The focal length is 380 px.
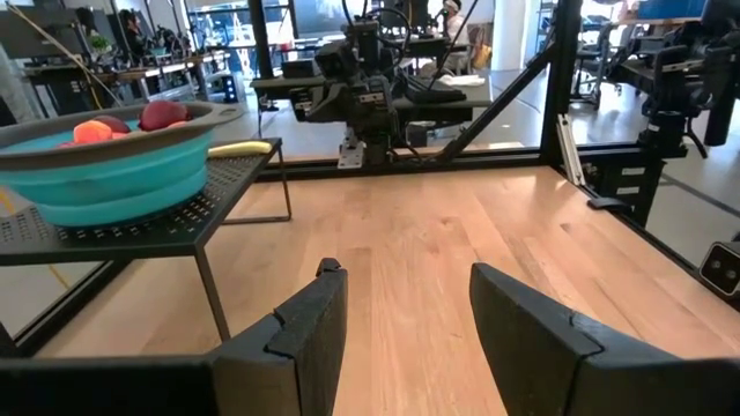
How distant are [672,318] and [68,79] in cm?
466.7

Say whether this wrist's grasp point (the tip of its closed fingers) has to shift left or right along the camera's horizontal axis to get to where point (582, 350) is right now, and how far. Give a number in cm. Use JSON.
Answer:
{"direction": "right", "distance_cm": 2.3}

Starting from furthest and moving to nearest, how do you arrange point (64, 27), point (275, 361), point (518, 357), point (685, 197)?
point (64, 27), point (685, 197), point (518, 357), point (275, 361)

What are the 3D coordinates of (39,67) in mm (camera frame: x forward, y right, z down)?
(3424, -3078, -1332)

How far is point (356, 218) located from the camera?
0.609 metres

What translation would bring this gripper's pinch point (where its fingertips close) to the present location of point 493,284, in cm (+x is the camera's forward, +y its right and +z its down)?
(-2.0, 1.9, -0.2)

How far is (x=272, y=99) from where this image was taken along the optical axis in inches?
49.04

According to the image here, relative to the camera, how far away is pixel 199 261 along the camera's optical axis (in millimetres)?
303

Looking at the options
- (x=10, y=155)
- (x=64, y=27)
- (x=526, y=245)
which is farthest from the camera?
(x=64, y=27)

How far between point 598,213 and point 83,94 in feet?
15.531

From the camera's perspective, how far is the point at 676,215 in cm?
218.5

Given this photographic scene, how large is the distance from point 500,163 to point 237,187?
1.849 feet

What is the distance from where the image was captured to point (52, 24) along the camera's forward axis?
3.334m

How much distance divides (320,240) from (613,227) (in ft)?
1.390

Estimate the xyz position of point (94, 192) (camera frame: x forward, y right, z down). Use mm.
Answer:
(288, -216, -15)

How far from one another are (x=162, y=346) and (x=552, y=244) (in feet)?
1.585

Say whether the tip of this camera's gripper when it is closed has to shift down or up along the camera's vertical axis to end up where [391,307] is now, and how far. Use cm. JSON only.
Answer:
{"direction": "down", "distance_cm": 8.7}

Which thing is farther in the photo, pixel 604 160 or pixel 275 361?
pixel 604 160

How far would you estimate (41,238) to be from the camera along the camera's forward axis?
314 millimetres

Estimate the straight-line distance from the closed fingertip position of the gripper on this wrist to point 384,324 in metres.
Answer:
0.296

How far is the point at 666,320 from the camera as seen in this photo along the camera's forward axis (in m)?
0.364

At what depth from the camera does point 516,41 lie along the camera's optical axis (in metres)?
4.503

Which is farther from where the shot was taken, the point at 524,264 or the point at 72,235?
the point at 524,264

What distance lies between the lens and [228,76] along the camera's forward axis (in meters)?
5.100

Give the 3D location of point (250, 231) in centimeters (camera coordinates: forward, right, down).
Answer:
(59.6, -19.5, 3.2)

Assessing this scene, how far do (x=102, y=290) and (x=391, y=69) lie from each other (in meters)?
0.549

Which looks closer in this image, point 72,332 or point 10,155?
point 10,155
